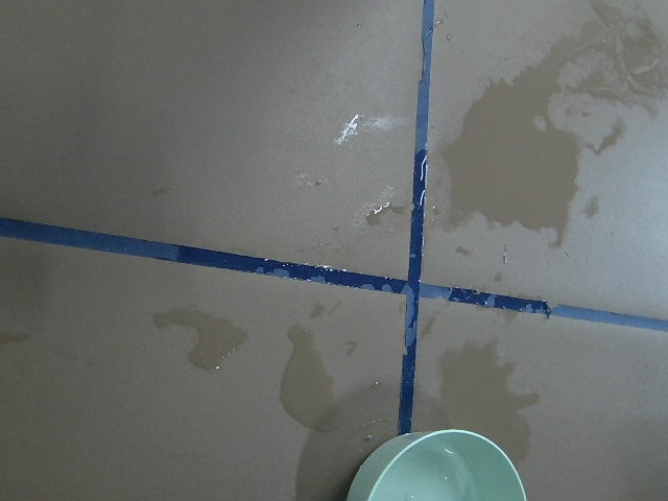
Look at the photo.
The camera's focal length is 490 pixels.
Query: Tell me the distance from the viewpoint to point (13, 363). Measure in m. Just the number.
Result: 0.24
Query: Please report the distance between the lens and point (294, 175). Measure in m. Just the number.
Result: 0.32
Query: Not the pixel distance, the real one: how far is point (13, 363) from point (168, 240)? Measure in m. Just the number.
Result: 0.10
Query: How far off is point (370, 113) from whoever took this picture? Measure in m. Just the number.
Result: 0.35
Query: Estimate the camera's range to point (331, 32). Measure in m. Just the number.
Result: 0.34
